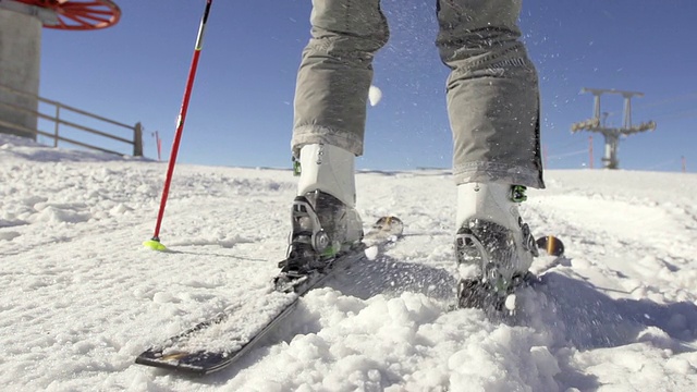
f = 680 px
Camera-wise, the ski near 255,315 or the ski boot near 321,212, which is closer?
the ski
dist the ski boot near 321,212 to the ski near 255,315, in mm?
387 millimetres
